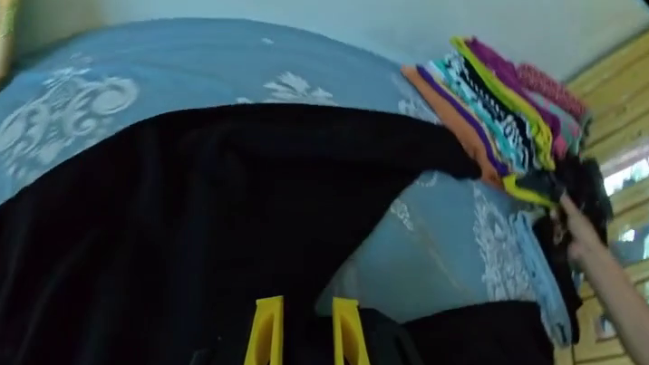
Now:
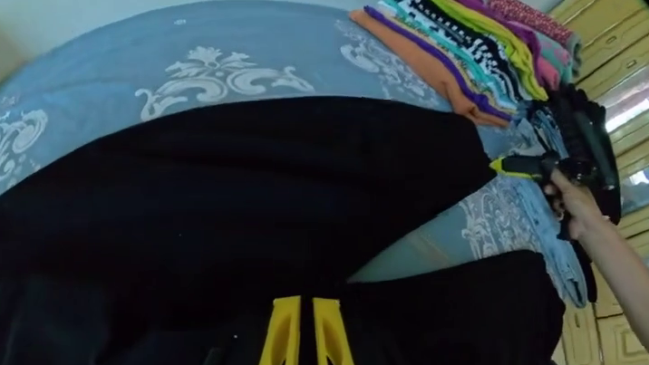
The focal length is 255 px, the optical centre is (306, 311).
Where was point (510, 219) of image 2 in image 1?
[514, 270]
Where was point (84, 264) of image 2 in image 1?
[203, 245]
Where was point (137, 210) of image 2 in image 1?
[257, 209]
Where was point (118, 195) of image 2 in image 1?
[237, 190]
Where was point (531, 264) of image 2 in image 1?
[528, 309]
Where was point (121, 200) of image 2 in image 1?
[241, 196]
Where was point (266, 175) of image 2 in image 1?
[359, 208]
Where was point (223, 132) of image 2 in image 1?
[325, 162]
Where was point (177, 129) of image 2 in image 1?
[286, 147]
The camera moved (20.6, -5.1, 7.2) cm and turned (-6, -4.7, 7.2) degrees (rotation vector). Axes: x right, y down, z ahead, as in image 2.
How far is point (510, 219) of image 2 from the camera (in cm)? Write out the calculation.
In image 1: (514, 270)
Lens distortion: too large to triangulate
Estimated depth ~ 70.2 cm
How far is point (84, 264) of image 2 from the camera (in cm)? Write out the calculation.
In image 1: (203, 245)
Lens distortion: too large to triangulate
Estimated depth ~ 31.1 cm
